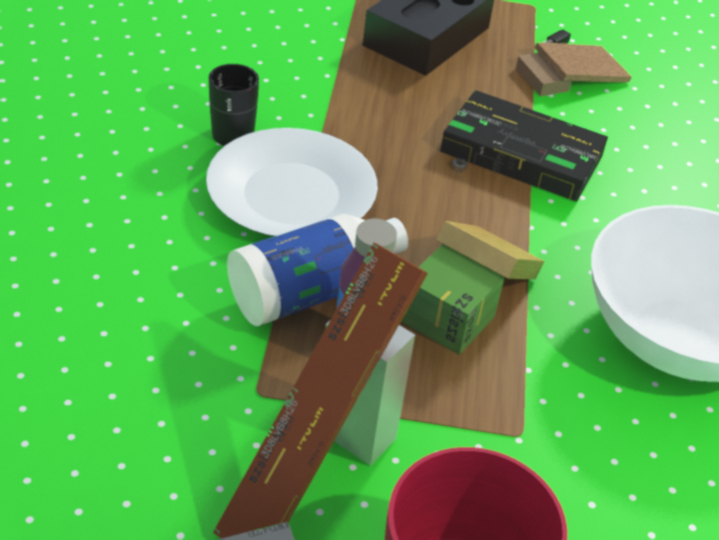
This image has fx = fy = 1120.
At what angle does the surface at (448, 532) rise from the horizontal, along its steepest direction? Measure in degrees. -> 69 deg
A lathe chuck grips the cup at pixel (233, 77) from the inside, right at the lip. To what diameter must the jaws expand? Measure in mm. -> 42mm
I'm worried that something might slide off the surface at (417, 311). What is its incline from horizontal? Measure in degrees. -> 90 deg
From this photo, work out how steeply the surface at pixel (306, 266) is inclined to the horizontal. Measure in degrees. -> 40 deg
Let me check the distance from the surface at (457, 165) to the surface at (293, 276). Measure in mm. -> 269mm
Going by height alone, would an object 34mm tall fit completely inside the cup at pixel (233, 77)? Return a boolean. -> True
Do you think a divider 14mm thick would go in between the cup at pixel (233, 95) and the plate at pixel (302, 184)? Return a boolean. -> False
